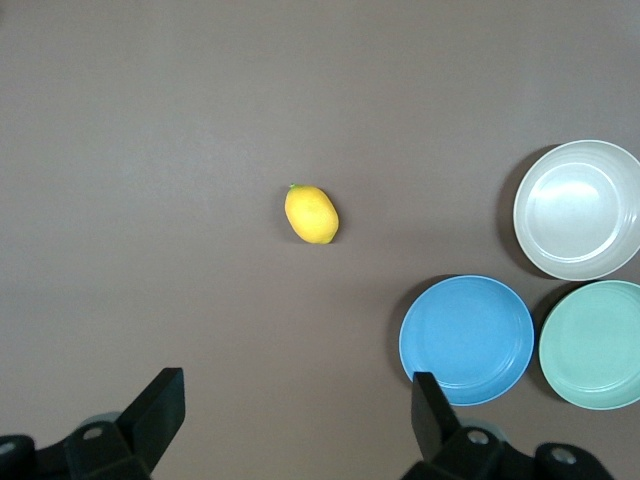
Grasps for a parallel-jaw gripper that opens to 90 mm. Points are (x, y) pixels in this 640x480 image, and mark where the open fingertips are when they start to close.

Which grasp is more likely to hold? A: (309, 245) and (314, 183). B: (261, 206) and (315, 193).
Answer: A

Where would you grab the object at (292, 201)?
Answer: [[282, 198], [340, 230]]

